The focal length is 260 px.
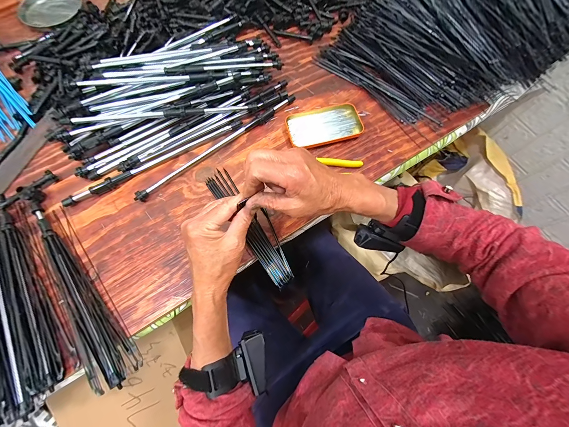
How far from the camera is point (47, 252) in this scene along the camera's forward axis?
16.42 inches

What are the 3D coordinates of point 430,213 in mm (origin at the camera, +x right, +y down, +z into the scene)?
(177, 0, 310)

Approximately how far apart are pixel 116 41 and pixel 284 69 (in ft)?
1.109

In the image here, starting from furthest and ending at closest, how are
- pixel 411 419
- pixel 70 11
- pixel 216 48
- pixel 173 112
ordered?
pixel 70 11 > pixel 216 48 > pixel 173 112 > pixel 411 419

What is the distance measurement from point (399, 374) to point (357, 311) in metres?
0.255

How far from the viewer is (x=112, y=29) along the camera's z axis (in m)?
0.541

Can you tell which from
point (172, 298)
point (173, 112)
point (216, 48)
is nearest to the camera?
point (172, 298)

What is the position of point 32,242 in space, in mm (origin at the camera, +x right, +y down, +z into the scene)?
(-415, 47, 422)

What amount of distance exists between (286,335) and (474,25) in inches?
29.51

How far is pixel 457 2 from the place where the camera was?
0.514m

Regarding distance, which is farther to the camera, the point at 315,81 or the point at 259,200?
the point at 315,81

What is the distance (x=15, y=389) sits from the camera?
342 mm

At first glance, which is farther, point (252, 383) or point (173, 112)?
point (173, 112)

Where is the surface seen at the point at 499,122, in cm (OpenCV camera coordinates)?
(63.0, -26.6, 75.3)

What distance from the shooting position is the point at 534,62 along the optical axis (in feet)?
1.721

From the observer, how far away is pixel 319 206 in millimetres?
303

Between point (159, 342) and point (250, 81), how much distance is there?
0.602 metres

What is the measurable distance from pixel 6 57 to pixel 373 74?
0.772 meters

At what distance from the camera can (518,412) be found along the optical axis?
0.186 meters

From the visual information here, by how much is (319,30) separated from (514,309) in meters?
0.623

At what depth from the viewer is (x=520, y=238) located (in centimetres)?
28.1

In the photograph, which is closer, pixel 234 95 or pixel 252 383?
pixel 252 383

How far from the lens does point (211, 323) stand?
0.301 metres
